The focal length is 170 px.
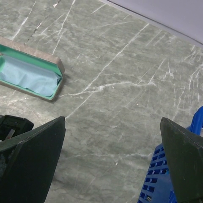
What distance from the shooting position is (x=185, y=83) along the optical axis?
452 mm

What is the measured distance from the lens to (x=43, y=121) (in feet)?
1.281

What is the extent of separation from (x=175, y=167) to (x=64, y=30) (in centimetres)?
46.9

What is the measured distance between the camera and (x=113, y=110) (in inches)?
16.17

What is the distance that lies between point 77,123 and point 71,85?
9.9 centimetres

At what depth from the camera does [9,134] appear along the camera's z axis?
0.234 metres

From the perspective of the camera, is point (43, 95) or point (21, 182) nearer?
point (21, 182)

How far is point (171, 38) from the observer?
500mm

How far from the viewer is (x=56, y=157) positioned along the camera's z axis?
0.132 m

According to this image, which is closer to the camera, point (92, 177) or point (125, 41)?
point (92, 177)

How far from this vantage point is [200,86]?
454mm

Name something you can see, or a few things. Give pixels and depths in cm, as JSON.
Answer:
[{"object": "light blue cloth", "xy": [26, 76], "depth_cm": 41.6}]

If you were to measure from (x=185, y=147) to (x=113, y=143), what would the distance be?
11.98 inches

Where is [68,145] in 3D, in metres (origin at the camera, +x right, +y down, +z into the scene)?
(-0.072, 0.097, 0.377)

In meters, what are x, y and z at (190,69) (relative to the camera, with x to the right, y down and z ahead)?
(0.264, -0.095, 0.470)

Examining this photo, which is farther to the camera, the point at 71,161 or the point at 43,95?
the point at 43,95

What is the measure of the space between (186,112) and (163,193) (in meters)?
0.258

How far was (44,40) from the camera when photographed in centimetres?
46.1
